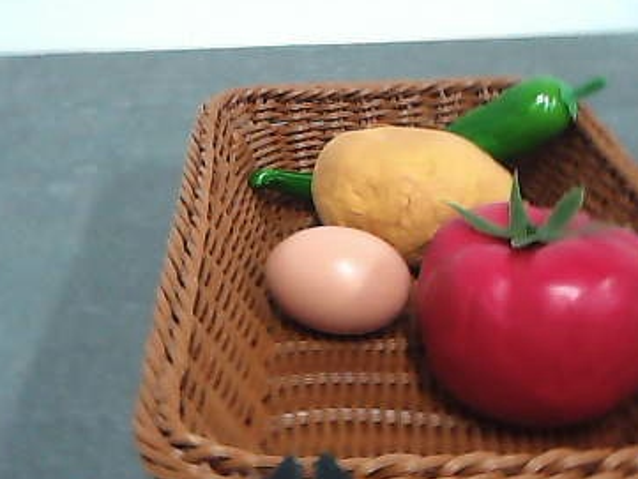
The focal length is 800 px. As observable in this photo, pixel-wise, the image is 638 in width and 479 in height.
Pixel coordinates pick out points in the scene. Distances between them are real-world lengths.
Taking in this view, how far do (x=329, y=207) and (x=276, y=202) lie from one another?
0.07 meters

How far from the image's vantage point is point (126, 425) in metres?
0.30

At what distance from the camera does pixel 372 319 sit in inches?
12.35

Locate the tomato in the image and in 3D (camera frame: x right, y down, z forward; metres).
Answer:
[541, 326], at (0.068, 0.027, 0.245)

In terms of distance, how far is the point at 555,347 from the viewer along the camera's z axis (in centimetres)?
24.5

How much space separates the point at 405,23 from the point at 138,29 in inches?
9.08

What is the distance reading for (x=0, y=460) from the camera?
281 mm

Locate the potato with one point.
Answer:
[405, 188]

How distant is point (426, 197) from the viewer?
1.115 feet

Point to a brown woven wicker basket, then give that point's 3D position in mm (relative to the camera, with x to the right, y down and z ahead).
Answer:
[209, 395], at (-34, 49, 249)

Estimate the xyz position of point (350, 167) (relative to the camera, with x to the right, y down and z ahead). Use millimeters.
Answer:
(14, -32, 354)

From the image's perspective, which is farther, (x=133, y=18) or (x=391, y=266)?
(x=133, y=18)

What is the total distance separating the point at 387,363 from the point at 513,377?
0.07 m

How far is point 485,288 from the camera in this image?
0.26 m

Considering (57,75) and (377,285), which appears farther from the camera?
(57,75)

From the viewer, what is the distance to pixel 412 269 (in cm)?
36.3

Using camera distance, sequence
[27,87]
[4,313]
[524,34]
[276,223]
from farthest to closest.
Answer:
[524,34], [27,87], [276,223], [4,313]

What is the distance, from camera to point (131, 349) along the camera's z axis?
0.34 meters

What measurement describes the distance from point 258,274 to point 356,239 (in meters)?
0.05

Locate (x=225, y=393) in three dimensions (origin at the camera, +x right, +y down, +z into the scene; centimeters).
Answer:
(-3.2, 5.2, 26.7)
